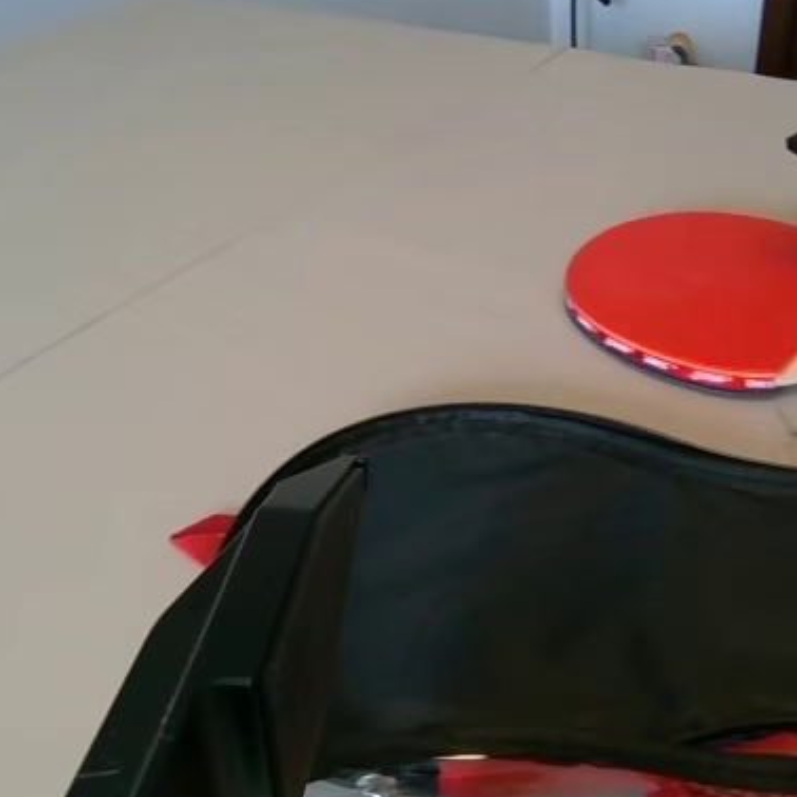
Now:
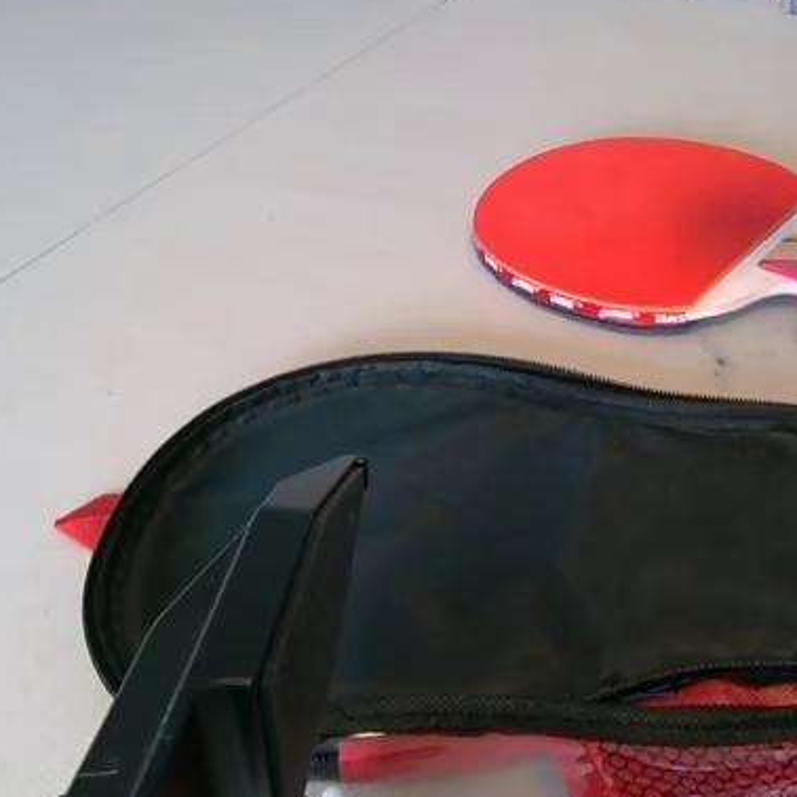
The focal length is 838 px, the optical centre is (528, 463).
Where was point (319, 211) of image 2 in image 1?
[417, 263]
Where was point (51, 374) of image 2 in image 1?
[167, 399]
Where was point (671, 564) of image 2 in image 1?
[746, 620]
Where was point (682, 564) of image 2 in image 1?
[756, 621]
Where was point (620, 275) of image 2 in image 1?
[710, 339]
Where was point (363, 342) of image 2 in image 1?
[458, 390]
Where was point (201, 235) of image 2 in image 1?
[306, 278]
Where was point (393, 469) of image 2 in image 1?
[485, 511]
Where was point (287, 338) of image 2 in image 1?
[387, 381]
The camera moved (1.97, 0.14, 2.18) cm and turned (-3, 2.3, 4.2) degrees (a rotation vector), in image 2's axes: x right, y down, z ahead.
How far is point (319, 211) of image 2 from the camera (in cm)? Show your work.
Same point in image 1: (417, 263)
Lens distortion: small
With the camera's turn undone = (417, 263) rotated by (3, -2.3, -4.2) degrees = (364, 225)
Disparity in x = 364 - 319 = 45 px
Pixels from centre = 364 - 528 = -164 px
Depth = (focal length * move right - pixels from centre * move ahead) / disparity = (838 * 1.97 - (-164) * 2.18) / 45 = (1650.86 - (-357.52)) / 45 = 2008.38 / 45 = 44.6 cm
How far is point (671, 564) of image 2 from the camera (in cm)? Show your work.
Same point in image 1: (746, 620)
Lens distortion: small
With the camera's turn undone = (746, 620) rotated by (3, -2.3, -4.2) degrees = (718, 559)
Disparity in x = 718 - 671 = 47 px
Pixels from centre = 718 - 528 = 190 px
Depth = (focal length * move right - pixels from centre * move ahead) / disparity = (838 * 1.97 - 190 * 2.18) / 47 = (1650.86 - 414.2) / 47 = 1236.66 / 47 = 26.3 cm
